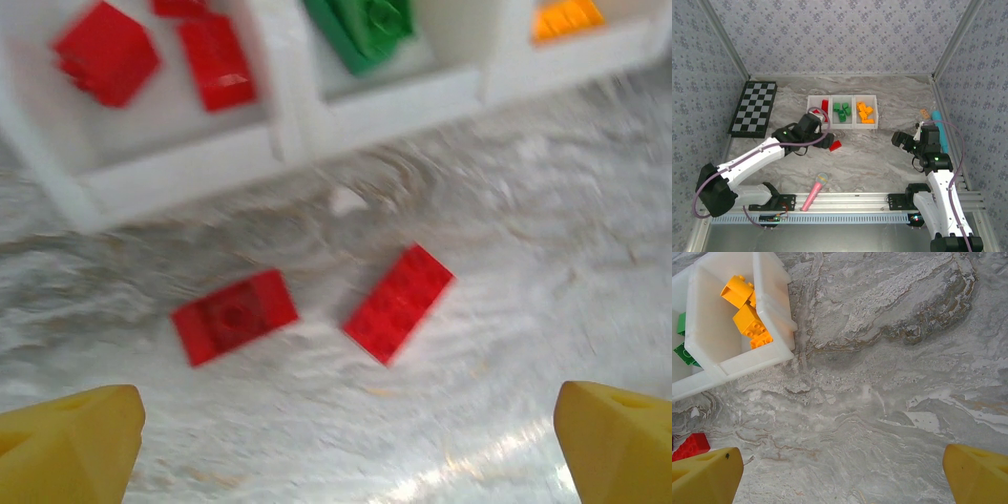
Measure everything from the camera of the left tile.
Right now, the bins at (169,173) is 155 mm from the gripper tips.
